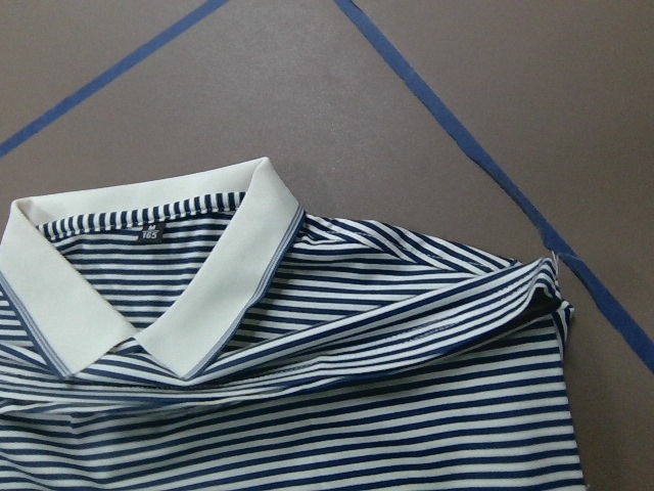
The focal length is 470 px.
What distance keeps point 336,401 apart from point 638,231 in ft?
0.59

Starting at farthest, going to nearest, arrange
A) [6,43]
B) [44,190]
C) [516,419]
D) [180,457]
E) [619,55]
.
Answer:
[6,43]
[44,190]
[619,55]
[180,457]
[516,419]

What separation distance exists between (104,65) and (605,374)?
35.9 cm

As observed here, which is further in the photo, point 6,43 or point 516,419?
point 6,43

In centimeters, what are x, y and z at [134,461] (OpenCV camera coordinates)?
(-10.3, 11.6, 25.1)

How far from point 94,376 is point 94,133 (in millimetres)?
159

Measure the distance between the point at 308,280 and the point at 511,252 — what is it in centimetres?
11.1

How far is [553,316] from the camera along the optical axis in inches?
9.27

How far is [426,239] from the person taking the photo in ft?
0.84

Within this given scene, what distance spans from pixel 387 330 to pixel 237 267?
90mm

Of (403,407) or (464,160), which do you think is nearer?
(403,407)

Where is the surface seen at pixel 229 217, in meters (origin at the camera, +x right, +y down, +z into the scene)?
(-0.058, -0.016, 0.276)

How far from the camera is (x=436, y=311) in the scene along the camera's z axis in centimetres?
24.4

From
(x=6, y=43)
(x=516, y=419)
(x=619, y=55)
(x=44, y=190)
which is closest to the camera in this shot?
(x=516, y=419)

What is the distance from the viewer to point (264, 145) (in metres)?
0.29

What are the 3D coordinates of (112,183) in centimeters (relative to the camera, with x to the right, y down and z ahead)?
(-13.7, -3.8, 30.1)

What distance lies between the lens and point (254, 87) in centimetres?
30.4

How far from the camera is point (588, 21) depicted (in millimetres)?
282

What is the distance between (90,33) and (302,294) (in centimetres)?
24.8

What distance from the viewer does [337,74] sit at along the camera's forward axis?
11.70 inches

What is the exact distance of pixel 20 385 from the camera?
0.855 feet

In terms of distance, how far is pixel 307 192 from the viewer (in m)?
0.28

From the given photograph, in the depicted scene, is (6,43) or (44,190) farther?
(6,43)
